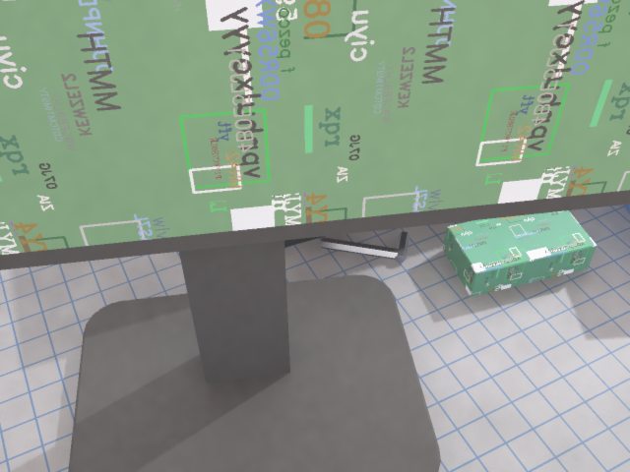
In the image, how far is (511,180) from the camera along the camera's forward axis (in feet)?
1.12

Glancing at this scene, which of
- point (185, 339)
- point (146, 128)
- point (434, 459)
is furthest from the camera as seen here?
point (185, 339)

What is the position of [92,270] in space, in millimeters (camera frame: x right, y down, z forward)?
(-170, 27, 528)

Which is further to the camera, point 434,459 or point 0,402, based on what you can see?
point 0,402

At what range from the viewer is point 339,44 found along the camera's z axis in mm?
275

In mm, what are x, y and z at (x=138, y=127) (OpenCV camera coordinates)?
(-74, -45, 288)

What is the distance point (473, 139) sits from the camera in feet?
1.05

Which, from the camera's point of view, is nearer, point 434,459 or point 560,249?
point 434,459

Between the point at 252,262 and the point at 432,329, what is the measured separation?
17.3 cm

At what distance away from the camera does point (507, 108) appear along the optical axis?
31.0 cm

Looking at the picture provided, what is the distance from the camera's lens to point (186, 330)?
47.5cm

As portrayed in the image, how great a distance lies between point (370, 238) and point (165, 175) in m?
0.27

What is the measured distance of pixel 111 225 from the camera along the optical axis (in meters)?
0.33

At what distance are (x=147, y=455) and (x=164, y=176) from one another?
191 millimetres

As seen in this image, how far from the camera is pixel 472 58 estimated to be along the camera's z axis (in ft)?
0.95

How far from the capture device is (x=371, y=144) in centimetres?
31.3

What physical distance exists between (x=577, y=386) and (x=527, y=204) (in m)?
0.17

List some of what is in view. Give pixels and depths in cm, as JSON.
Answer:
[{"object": "box", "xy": [517, 250], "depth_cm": 50.5}]
